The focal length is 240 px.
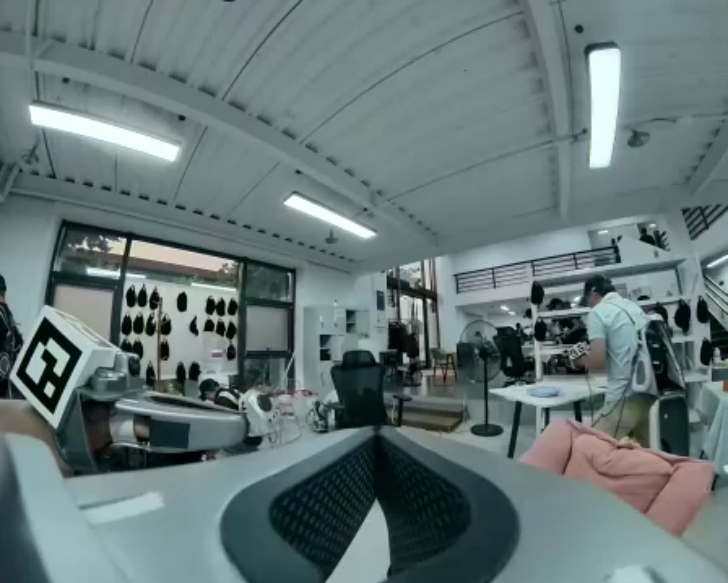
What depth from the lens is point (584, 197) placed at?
7.944 ft

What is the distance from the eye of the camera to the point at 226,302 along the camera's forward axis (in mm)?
3478

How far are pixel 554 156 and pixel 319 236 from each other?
3.27 meters

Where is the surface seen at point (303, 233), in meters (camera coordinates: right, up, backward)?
(-0.940, 0.906, -3.731)

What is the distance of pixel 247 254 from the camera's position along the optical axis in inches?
146.62

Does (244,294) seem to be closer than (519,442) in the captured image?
No

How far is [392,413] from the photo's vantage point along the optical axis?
3392 millimetres

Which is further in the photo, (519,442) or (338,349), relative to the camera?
(338,349)

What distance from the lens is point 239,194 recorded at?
2661 millimetres

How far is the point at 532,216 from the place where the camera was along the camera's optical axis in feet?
9.89

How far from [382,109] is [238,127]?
1.09 m

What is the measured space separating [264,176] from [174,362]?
8.672 feet

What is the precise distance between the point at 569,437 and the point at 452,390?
4.15 m

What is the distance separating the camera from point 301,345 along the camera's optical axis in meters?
4.04

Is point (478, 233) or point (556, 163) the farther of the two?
point (478, 233)

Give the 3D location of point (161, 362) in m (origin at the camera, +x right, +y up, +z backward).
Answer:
(-2.695, -0.885, -2.680)

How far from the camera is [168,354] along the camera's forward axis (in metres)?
2.76
